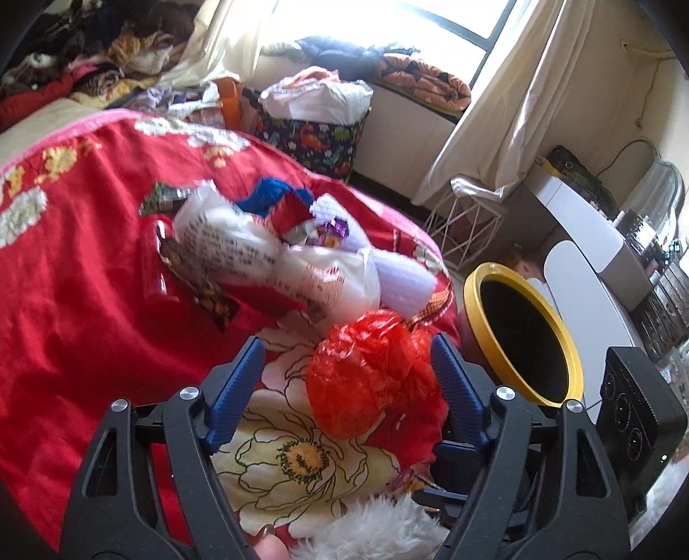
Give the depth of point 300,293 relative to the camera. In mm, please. 163 millimetres.
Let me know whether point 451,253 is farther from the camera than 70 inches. No.
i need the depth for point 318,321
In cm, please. 18 centimetres.
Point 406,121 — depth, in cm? 125 centimetres.
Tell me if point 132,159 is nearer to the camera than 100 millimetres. No.
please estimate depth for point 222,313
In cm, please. 15 centimetres.
